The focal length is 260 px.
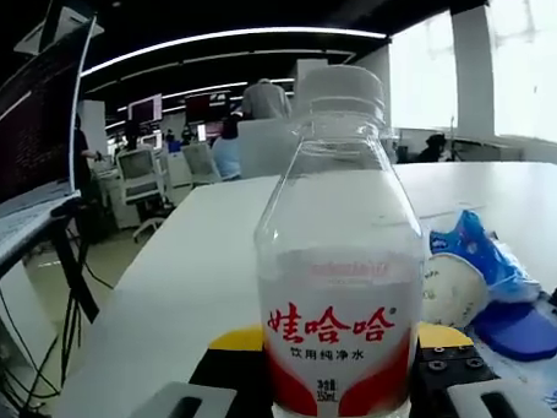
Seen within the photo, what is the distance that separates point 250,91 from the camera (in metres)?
2.551

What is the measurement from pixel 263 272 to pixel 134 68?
19.664ft

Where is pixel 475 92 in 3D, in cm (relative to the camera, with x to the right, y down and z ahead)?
(220.9, -142.4, 215.0)

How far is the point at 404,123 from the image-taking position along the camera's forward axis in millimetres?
3789

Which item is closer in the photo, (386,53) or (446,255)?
(446,255)

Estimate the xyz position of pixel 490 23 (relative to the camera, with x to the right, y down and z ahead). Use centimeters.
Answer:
(225.2, -223.4, 163.4)

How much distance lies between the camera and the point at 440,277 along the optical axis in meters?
0.155

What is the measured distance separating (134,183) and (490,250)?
2.958 meters

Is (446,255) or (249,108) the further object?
(249,108)

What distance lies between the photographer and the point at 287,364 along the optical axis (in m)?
0.070

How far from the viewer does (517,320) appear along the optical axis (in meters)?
0.142

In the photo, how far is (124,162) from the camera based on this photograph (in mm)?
2383

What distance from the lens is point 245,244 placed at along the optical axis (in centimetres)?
42.9

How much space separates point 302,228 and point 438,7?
409.8cm

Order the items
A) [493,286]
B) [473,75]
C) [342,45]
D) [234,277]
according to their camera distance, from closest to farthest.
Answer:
[493,286] < [234,277] < [473,75] < [342,45]

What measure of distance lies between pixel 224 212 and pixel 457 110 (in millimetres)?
3268

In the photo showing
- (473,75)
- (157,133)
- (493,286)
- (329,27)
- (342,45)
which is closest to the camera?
(493,286)

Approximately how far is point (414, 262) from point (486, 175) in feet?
3.251

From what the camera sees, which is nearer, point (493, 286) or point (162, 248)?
point (493, 286)

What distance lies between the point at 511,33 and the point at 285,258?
10.946 ft

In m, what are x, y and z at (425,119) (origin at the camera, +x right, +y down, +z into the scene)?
(2.132, -1.379, 3.257)

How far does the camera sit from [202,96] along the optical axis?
3.097 m

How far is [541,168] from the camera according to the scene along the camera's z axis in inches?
33.64
